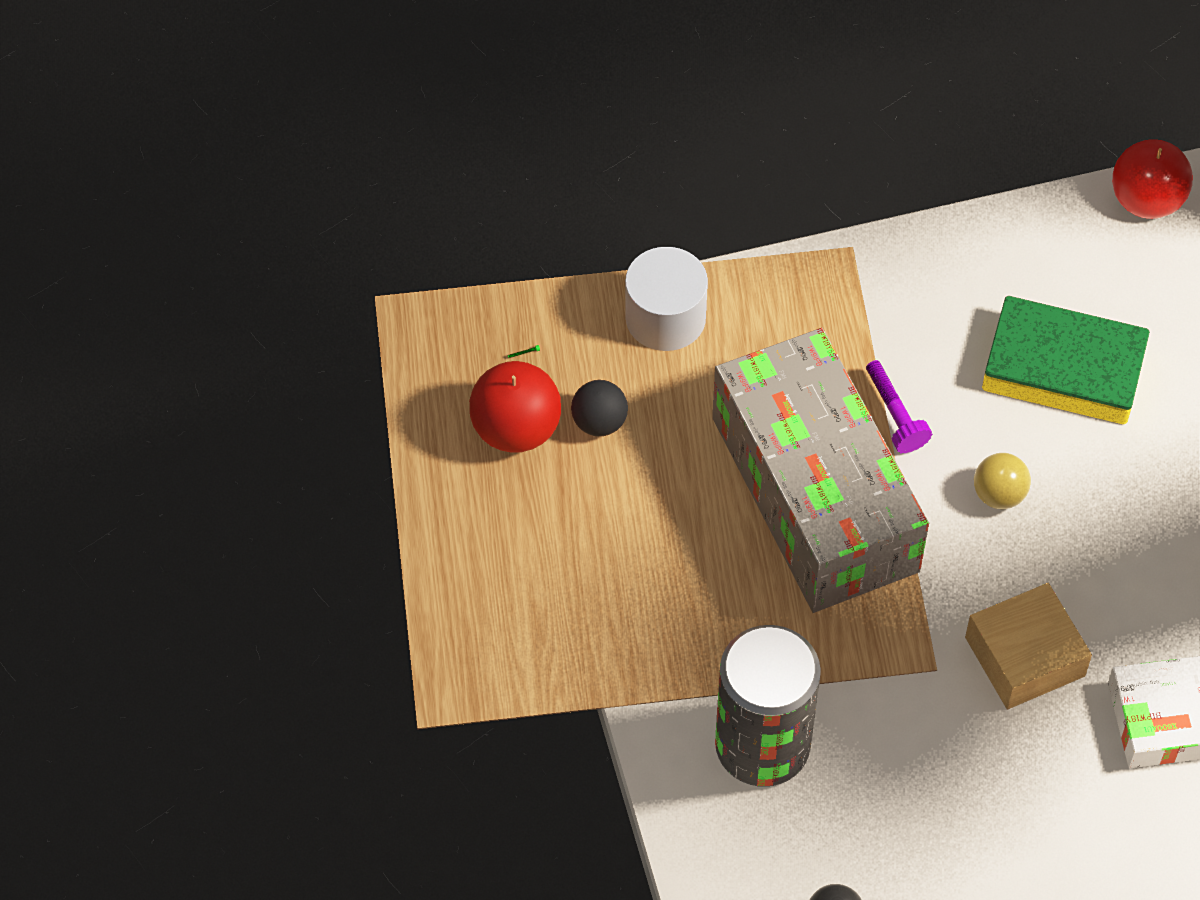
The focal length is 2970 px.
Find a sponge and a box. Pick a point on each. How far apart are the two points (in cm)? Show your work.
Sponge: at (1066, 359), depth ≈ 217.7 cm
Box: at (819, 470), depth ≈ 207.5 cm
Difference in the image plane ≈ 20.5 cm
Depth difference = 217.7 - 207.5 = 10.2 cm
Distance = sqrt(difference in the image plane^2 + depth difference^2) = sqrt(20.5^2 + 10.2^2) = 22.9 cm
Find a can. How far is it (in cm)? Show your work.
Pixel: (766, 705)
Edges: (718, 702), (815, 709)
Apparent span = sqrt((815 - 718)^2 + (709 - 702)^2) = 97 px
Physical span ≈ 6.4 cm
Distance from the camera = focal length * physical span / apparent span = 2970 * 6.4 / 97 = 196.0 cm
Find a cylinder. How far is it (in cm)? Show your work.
Pixel: (666, 298)
Edges: (663, 350), (668, 247)
Apparent span = sqrt((668 - 663)^2 + (350 - 247)^2) = 103 px
Physical span ≈ 7.6 cm
Distance from the camera = focal length * physical span / apparent span = 2970 * 7.6 / 103 = 219.1 cm
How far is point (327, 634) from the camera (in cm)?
313.0
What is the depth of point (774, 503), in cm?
209.5
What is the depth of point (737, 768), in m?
2.019
